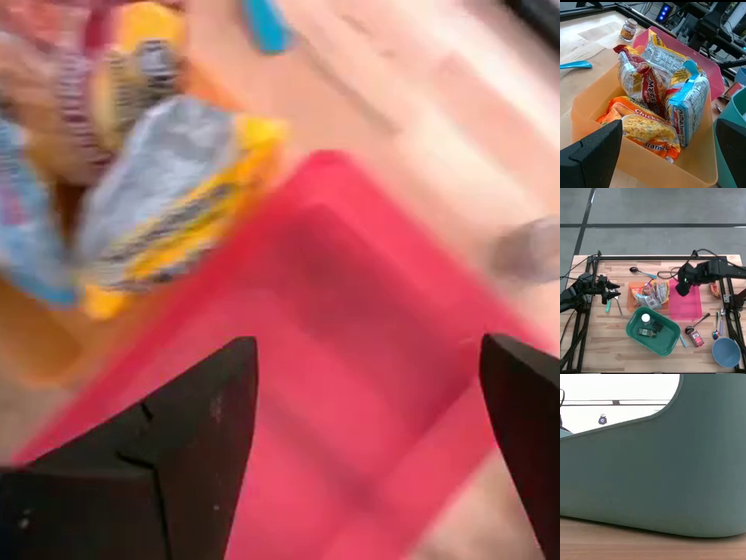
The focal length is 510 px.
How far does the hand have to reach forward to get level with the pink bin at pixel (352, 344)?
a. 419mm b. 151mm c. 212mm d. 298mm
c

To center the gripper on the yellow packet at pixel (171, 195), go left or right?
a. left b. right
a

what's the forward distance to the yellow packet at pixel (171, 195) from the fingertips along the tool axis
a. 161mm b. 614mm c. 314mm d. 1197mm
a

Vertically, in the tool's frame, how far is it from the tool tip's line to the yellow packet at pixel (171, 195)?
up 6mm

